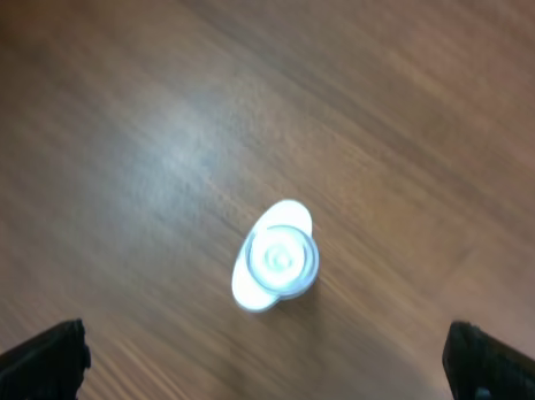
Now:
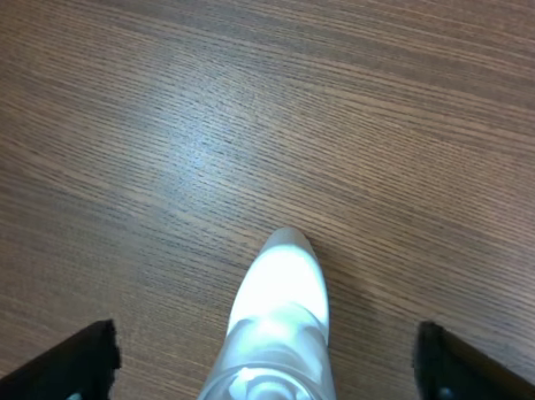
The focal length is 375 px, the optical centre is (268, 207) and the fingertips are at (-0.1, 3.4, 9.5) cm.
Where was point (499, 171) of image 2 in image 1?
[425, 228]
